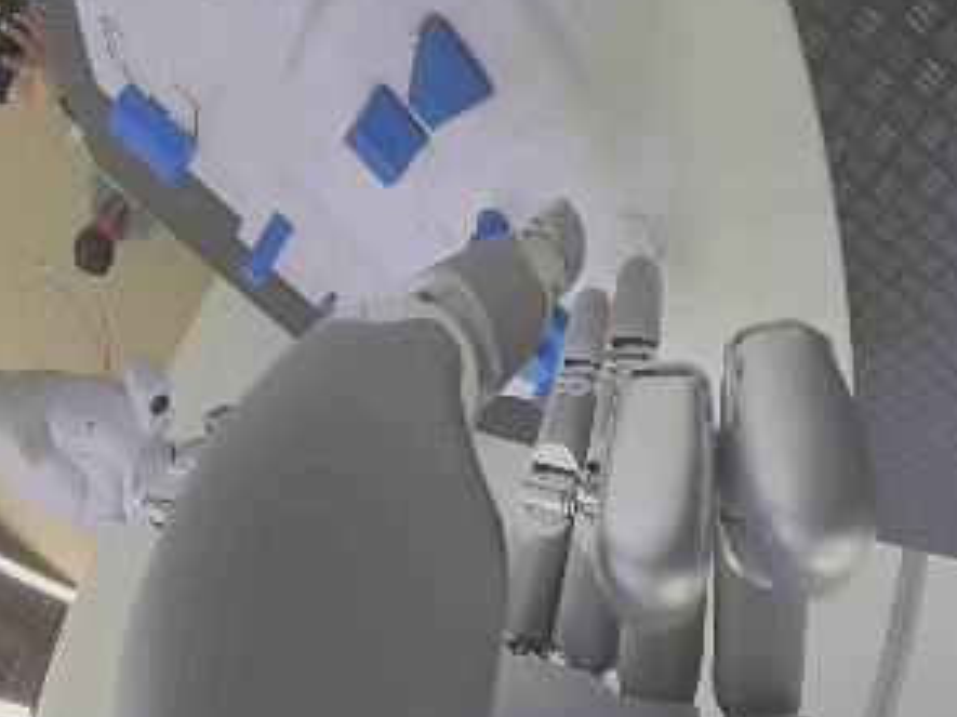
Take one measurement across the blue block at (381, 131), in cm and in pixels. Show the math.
Real size ≈ 2.0 cm
Edge pixels: (365, 115), (411, 161)
Size in the image = √((411 − 365)² + (161 − 115)²) = 65 px
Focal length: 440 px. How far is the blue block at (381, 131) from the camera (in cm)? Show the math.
Depth = focal length × real size / size in the image = 440 × 2.0 / 65 = 13.5 cm
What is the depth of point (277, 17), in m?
0.13
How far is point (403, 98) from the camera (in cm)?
13.3
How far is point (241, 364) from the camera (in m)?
1.65
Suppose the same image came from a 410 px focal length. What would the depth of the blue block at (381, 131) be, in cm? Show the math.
Depth = focal length × real size / size in the image = 410 × 2.0 / 65 = 12.6 cm
